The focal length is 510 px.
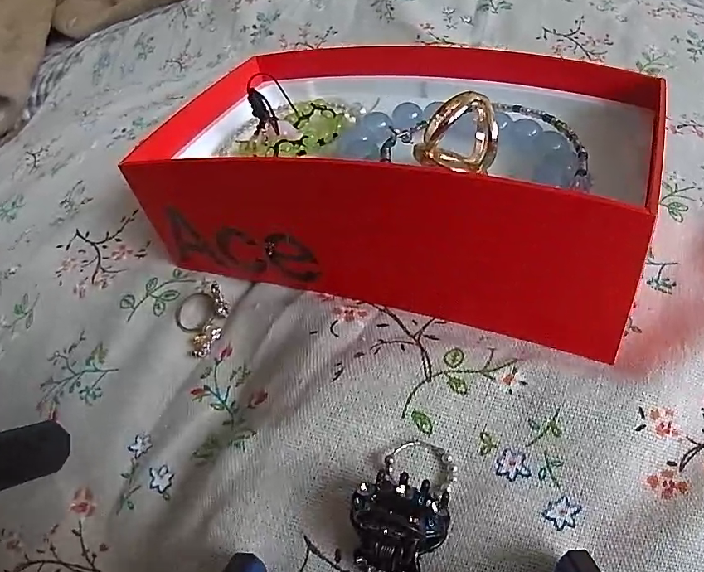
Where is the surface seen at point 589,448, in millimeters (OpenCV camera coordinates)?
(63, 41, 119)

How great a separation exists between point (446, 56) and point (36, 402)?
0.693ft

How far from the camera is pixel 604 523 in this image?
0.346 feet

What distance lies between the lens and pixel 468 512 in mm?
114

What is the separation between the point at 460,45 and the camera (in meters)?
0.364

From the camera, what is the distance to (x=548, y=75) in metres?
0.171

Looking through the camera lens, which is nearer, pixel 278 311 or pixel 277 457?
pixel 277 457

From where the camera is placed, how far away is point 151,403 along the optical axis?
167mm

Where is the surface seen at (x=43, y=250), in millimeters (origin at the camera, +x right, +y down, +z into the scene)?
(-166, -30, 243)

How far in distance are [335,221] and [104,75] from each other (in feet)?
1.851

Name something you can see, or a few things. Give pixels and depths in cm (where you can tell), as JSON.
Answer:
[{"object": "large gold ring", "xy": [463, 130]}, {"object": "red box", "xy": [410, 259], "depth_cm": 14.7}, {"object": "small silver beaded ring", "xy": [421, 459]}]

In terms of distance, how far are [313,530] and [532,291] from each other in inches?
3.35

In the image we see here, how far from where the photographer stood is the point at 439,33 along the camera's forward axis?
37.1 cm

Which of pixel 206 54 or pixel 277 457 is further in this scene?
pixel 206 54

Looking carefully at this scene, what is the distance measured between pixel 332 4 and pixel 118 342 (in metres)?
0.375

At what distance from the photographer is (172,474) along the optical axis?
5.70 inches

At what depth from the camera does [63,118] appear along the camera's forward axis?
17.82 inches

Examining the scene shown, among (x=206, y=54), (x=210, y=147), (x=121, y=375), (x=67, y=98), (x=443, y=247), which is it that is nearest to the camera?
(x=443, y=247)
